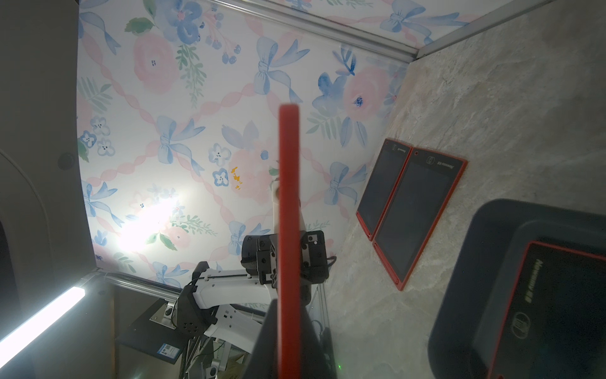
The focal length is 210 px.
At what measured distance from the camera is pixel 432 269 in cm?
29.0

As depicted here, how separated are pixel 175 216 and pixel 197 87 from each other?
41.6cm

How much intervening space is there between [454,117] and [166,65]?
2.378 ft

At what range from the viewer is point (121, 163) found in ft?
2.341

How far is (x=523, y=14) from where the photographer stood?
25.5 cm

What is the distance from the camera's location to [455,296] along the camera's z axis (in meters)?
0.231

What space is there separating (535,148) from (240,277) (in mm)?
440

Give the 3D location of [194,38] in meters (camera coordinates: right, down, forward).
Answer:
(-0.272, -0.403, 0.607)

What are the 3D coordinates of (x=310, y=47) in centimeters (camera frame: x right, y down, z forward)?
(5.9, -37.8, 60.8)

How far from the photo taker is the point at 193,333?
462 mm

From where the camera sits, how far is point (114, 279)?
83.6cm

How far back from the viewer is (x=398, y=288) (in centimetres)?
34.7

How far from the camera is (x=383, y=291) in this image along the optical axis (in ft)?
1.270

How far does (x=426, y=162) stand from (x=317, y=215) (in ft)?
1.491

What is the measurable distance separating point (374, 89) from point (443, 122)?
0.338 m

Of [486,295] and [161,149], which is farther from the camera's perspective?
[161,149]

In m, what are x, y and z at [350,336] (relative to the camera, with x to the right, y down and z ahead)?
(0.133, 0.299, 0.461)

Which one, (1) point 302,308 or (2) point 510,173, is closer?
(1) point 302,308

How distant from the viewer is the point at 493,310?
8.35 inches

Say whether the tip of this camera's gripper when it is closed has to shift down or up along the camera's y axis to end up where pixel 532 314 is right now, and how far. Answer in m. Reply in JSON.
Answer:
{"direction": "down", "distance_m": 0.048}

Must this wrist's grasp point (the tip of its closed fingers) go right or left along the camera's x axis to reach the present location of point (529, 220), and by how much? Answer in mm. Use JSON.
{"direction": "right", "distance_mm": 218}

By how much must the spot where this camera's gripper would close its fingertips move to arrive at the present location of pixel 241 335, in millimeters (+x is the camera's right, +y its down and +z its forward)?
(-111, 261, 389)

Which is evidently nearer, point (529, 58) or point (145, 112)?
point (529, 58)

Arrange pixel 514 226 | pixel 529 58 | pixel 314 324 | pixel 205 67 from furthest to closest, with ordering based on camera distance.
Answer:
pixel 314 324, pixel 205 67, pixel 529 58, pixel 514 226

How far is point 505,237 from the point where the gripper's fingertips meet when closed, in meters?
0.242

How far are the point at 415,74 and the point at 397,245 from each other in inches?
13.80

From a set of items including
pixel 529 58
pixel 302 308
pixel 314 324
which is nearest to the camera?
pixel 302 308
